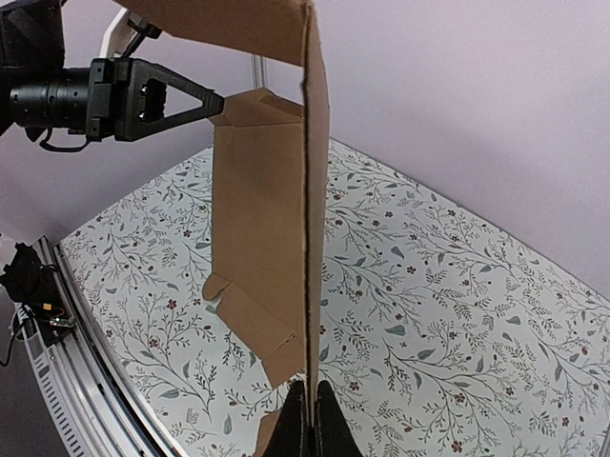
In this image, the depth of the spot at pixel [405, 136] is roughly 69.1 cm.
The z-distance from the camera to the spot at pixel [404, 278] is 55.3 cm.
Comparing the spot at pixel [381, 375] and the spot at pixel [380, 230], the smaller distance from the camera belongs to the spot at pixel [381, 375].
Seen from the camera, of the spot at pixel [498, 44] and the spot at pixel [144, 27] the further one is the spot at pixel [498, 44].
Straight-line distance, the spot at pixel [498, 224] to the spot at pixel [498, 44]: 37.9 cm.
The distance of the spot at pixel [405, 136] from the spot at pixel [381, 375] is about 50.6 cm.
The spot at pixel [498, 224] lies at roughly 63.0 cm from the camera.
